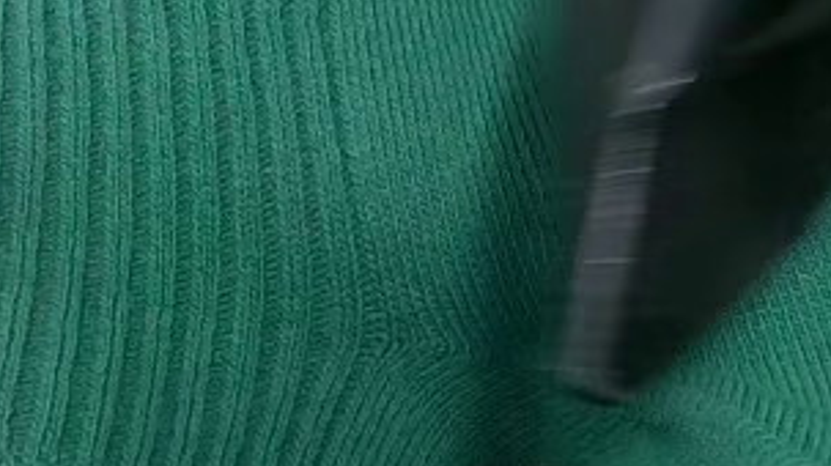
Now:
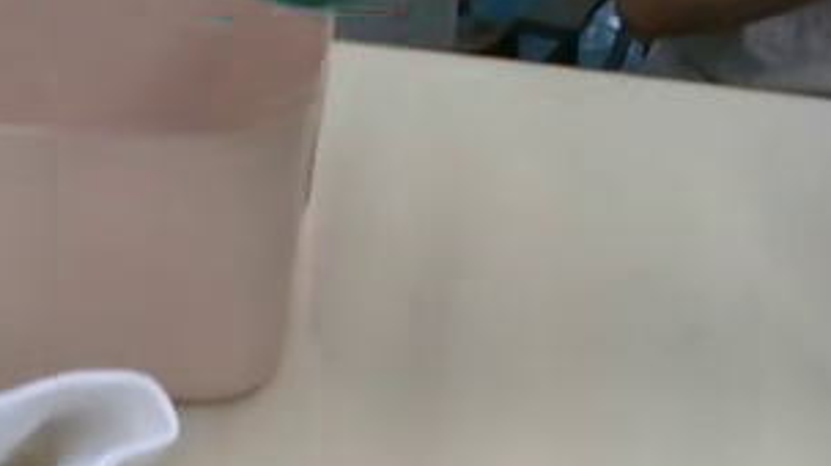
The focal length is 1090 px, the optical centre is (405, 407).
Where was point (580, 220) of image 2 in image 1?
out of view
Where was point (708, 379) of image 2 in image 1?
out of view
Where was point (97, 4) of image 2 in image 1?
out of view
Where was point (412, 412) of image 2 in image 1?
out of view
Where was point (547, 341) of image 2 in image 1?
out of view
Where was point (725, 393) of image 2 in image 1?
out of view
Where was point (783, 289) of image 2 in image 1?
out of view
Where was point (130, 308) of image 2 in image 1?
out of view
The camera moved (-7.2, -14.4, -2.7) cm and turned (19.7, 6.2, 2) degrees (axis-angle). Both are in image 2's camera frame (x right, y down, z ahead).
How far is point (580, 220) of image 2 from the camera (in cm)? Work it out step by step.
Match in image 1: out of view, so can't triangulate
Depth ≈ 44.7 cm
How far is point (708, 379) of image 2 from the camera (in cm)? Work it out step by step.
Match in image 1: out of view, so can't triangulate
Depth ≈ 36.7 cm
